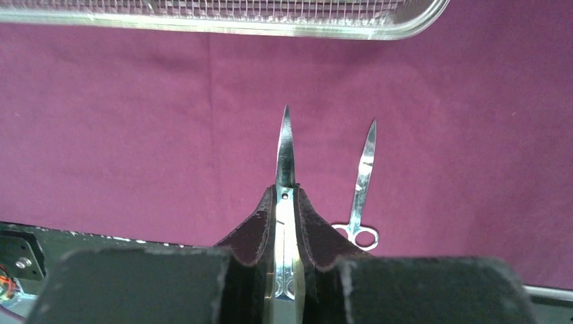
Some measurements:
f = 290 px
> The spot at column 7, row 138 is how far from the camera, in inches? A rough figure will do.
11
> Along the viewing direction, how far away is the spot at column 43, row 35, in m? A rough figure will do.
0.24
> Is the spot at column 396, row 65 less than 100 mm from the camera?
no
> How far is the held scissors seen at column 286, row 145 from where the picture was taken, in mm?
149
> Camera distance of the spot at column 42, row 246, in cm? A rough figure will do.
35
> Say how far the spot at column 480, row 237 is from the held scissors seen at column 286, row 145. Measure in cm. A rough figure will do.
24
